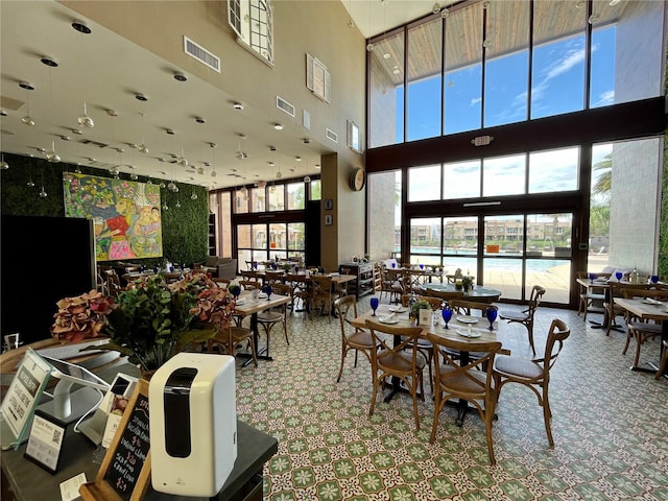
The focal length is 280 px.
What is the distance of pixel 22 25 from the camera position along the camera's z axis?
2.73 metres

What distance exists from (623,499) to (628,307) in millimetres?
2543

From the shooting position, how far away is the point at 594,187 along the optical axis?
19.2ft

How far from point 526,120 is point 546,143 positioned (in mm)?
672

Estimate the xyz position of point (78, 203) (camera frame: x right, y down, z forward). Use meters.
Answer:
(-7.08, -1.32, 7.82)

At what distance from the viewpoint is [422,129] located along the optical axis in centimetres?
744

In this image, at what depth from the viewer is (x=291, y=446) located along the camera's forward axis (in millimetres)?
2213

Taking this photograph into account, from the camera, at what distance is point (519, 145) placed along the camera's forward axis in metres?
6.30

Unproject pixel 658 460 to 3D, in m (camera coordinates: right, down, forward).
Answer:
(2.37, 1.53, 2.06)

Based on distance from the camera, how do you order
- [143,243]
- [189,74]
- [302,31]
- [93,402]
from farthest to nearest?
1. [143,243]
2. [302,31]
3. [189,74]
4. [93,402]

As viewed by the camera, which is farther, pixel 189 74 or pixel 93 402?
pixel 189 74

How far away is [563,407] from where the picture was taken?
8.81 feet

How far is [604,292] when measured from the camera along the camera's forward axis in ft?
17.2

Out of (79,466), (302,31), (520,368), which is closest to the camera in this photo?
(79,466)

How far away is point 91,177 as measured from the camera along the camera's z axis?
317 inches

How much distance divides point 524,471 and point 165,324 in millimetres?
2526

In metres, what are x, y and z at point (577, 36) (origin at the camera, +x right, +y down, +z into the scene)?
(5.10, -4.49, 5.90)

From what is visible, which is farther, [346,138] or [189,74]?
[346,138]

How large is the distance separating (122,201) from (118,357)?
29.3 feet

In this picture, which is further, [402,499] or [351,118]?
[351,118]

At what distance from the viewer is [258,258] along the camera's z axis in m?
11.8

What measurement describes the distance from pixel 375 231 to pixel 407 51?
4774 millimetres

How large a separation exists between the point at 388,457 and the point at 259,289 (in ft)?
9.29
